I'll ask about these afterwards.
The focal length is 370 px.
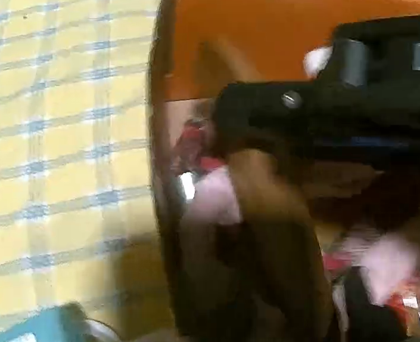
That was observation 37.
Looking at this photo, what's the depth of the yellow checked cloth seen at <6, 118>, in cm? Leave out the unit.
22.5
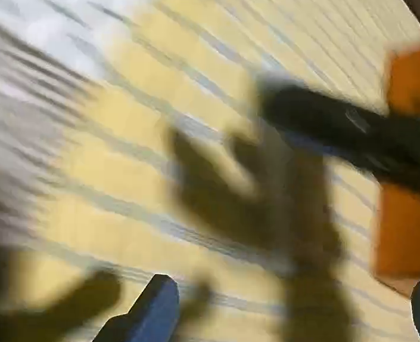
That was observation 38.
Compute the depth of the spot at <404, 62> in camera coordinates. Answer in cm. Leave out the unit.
39.2
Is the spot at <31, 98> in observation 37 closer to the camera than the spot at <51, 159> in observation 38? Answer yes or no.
No.
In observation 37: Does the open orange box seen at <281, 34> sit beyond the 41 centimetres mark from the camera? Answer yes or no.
No.
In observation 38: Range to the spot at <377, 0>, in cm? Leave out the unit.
43.3
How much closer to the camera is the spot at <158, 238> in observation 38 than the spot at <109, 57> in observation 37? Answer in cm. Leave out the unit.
8.0
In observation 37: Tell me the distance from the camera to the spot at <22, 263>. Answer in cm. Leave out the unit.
18.8
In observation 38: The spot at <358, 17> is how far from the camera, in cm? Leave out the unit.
37.6
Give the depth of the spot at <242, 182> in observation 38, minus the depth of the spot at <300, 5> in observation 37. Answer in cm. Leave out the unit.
3.2
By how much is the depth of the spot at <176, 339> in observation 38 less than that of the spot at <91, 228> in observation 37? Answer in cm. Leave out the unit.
3.8
